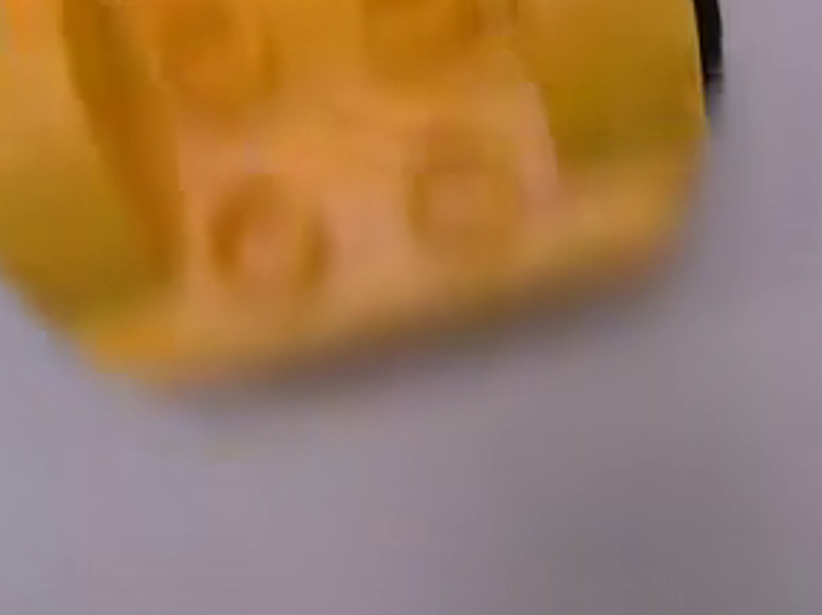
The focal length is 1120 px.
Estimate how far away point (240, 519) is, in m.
0.109
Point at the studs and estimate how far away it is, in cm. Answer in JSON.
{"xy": [462, 192], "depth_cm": 8.7}
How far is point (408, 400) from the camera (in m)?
0.108
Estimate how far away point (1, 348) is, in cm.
11.3
